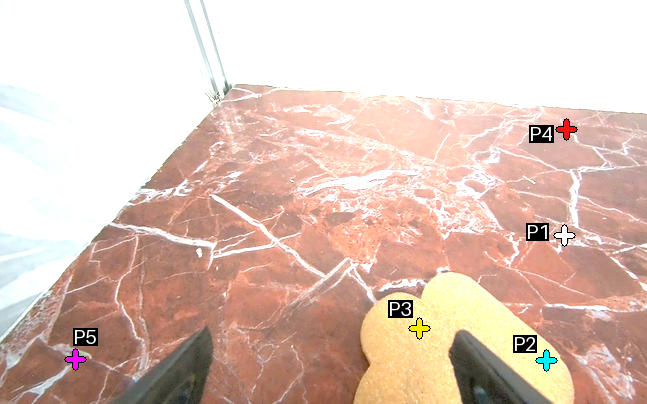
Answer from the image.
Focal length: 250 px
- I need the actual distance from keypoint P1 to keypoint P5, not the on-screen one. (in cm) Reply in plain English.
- Looks like 37.4 cm.
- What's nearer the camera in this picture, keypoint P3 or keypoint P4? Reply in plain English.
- That would be keypoint P3.
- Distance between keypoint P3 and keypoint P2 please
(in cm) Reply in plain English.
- Roughly 7.3 cm in a straight line.
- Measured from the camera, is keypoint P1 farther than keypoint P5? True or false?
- true
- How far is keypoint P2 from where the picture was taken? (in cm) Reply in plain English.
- It's roughly 14.3 cm from the lens.
